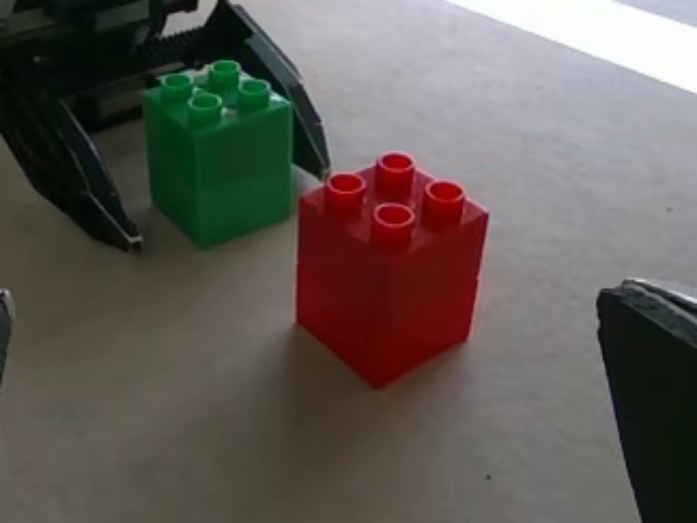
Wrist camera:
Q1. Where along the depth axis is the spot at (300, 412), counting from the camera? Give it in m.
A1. 0.196 m

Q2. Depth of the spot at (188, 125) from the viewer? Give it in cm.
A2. 22.6 cm

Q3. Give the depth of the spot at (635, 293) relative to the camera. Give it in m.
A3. 0.099 m

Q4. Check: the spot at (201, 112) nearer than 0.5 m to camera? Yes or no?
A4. yes

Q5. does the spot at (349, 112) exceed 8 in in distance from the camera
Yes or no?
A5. yes

